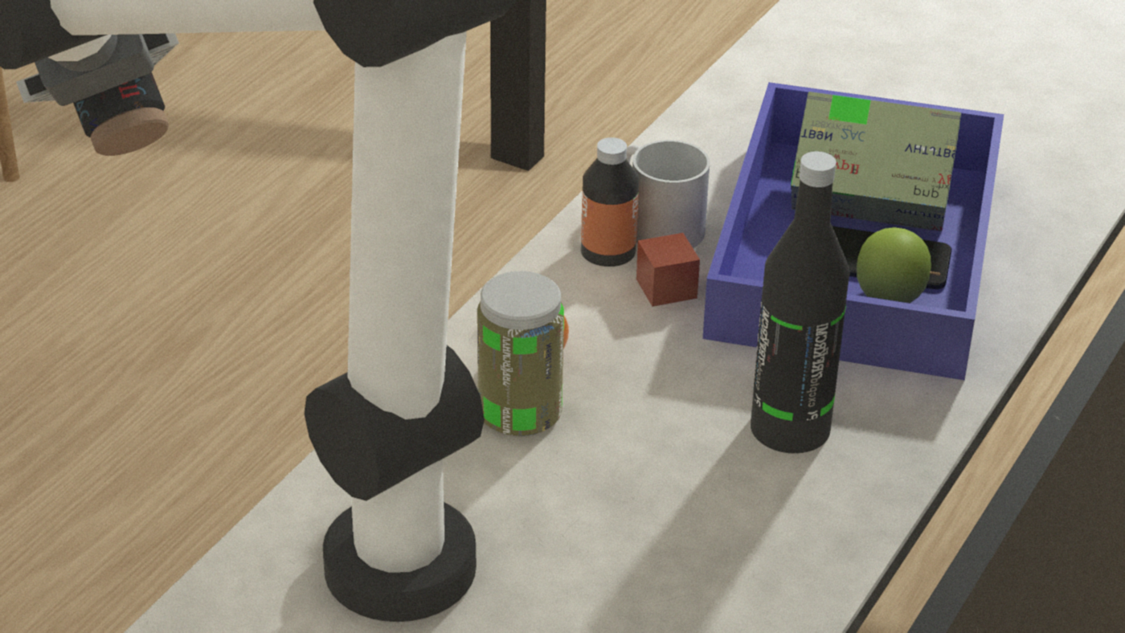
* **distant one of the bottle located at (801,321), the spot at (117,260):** The spot at (117,260)
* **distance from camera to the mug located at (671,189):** 2.2 m
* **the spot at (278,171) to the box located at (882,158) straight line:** 1.8 m
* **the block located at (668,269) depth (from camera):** 2.2 m
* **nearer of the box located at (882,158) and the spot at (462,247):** The box located at (882,158)
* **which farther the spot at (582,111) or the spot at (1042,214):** The spot at (582,111)
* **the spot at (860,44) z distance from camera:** 2.6 m
